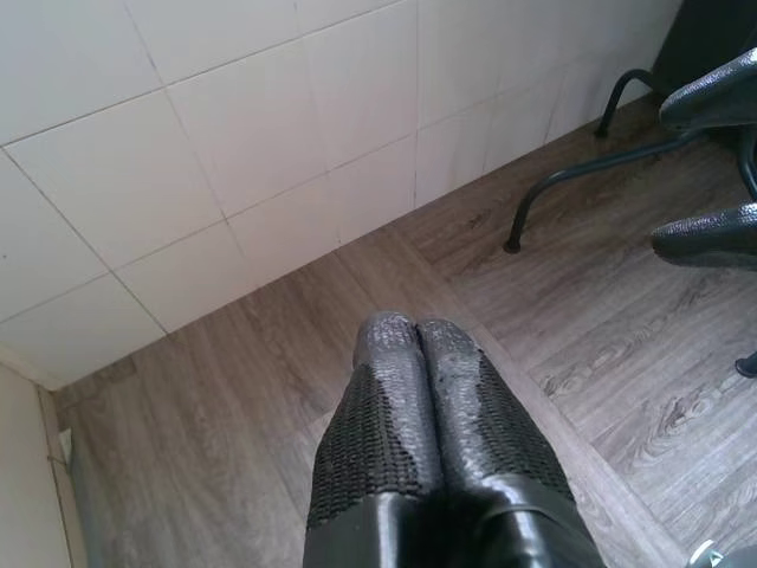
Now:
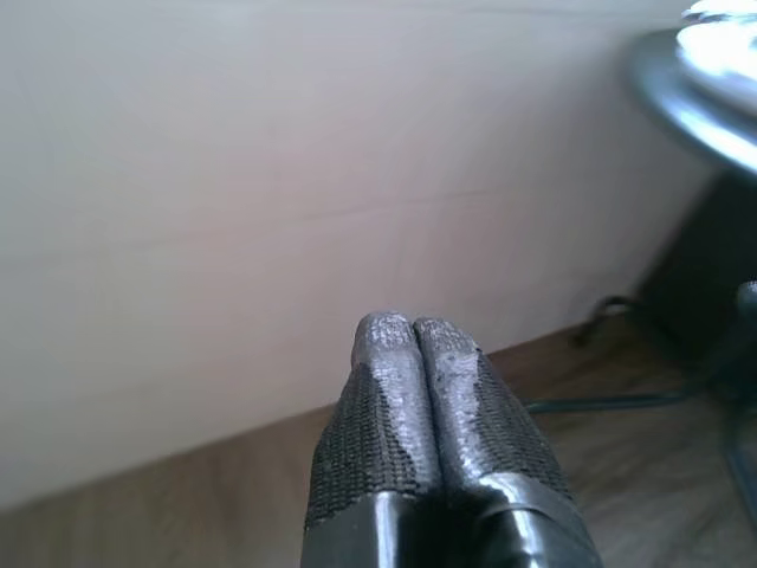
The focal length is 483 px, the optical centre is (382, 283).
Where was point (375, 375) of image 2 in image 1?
on the gripper
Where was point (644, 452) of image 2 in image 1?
[672, 213]
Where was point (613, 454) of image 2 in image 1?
[642, 220]
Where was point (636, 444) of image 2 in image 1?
[664, 207]
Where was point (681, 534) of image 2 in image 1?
[711, 270]
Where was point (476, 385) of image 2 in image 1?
on the gripper
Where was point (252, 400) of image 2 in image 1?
[308, 231]
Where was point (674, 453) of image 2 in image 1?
[701, 208]
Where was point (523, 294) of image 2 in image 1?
[537, 84]
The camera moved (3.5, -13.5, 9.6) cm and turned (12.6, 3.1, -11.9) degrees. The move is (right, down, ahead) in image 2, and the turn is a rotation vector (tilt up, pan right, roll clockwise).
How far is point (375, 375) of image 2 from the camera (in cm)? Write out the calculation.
Same point in image 1: it moves with the camera, so can't triangulate
Depth by eye ≈ 7.0 cm
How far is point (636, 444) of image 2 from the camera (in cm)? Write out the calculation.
Same point in image 1: (664, 207)
Lens distortion: small
Corrected for the turn = (664, 207) rotated by (-12.6, -3.1, 11.9) degrees = (629, 369)
Parallax in y = 369 - 444 = -75 px
Pixels from centre = 369 - 283 = 86 px
Depth = (focal length · move down - pixels from centre · move ahead) / parallax = (483 · (-13.5) - 86 · 9.6) / (-75) = (-6520.5 - 825.6) / (-75) = -7346.1 / (-75) = 97.9 cm
